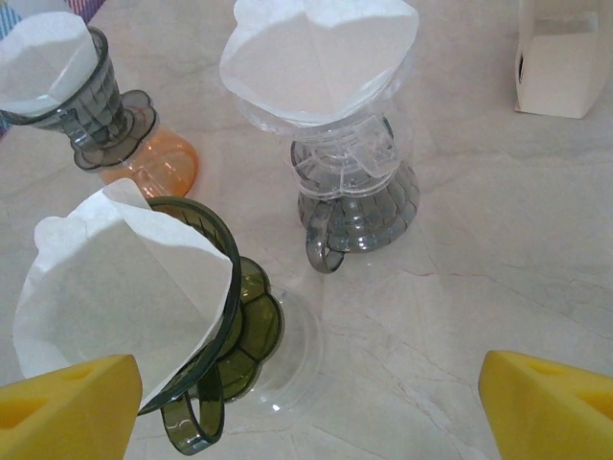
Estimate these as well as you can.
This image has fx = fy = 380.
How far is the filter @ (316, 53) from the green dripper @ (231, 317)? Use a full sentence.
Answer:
Measured point to point, the filter @ (316, 53) and the green dripper @ (231, 317) are 15.3 centimetres apart.
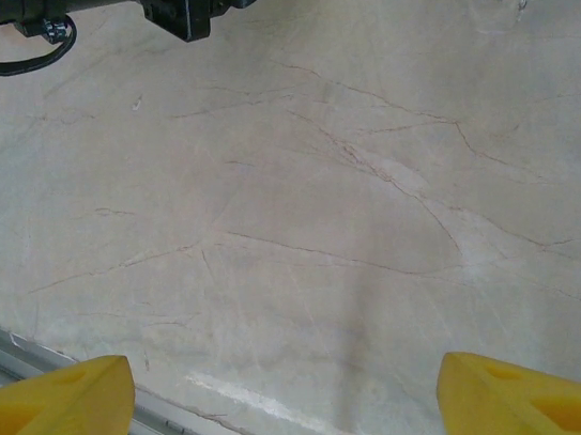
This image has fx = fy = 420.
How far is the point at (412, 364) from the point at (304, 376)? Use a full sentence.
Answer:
Measured point to point, the point at (412, 364) and the point at (304, 376) are 4.9 centimetres apart.
